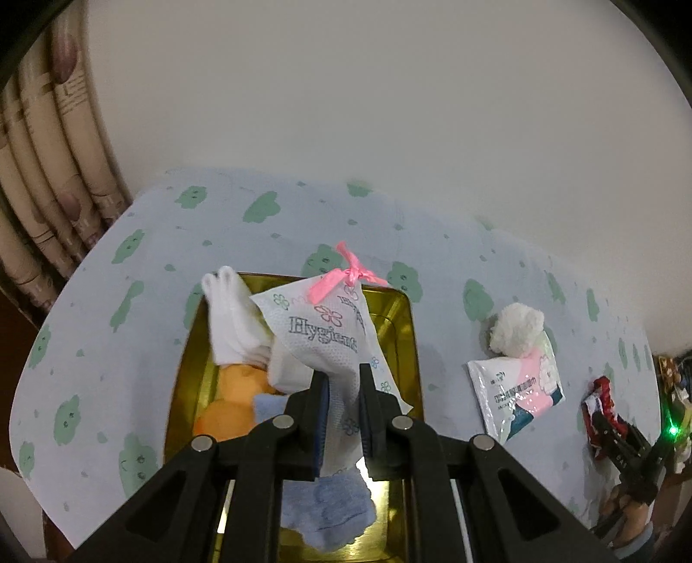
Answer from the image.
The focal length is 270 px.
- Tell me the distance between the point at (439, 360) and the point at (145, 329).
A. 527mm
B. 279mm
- B. 279mm
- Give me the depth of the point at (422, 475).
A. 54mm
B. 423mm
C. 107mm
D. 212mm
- A. 54mm
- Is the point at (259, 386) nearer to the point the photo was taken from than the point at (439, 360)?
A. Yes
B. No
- A. Yes
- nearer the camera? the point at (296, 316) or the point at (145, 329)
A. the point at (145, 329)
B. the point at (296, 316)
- B. the point at (296, 316)
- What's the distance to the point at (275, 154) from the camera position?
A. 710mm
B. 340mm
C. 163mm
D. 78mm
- B. 340mm
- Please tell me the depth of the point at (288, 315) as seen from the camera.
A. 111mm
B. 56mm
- A. 111mm
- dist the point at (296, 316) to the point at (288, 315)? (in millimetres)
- 4mm
